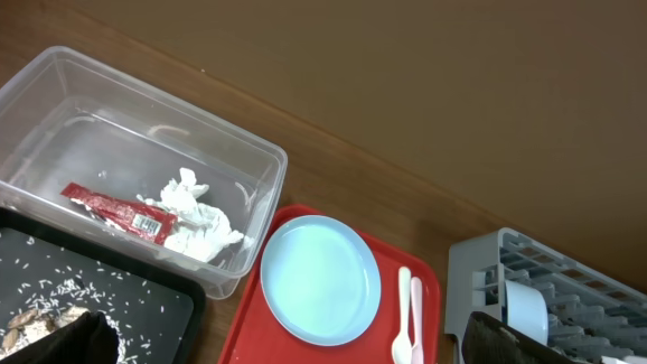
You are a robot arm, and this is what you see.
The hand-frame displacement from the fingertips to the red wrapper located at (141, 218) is 18.2 cm left, 14.1 cm down and 31.8 cm forward.
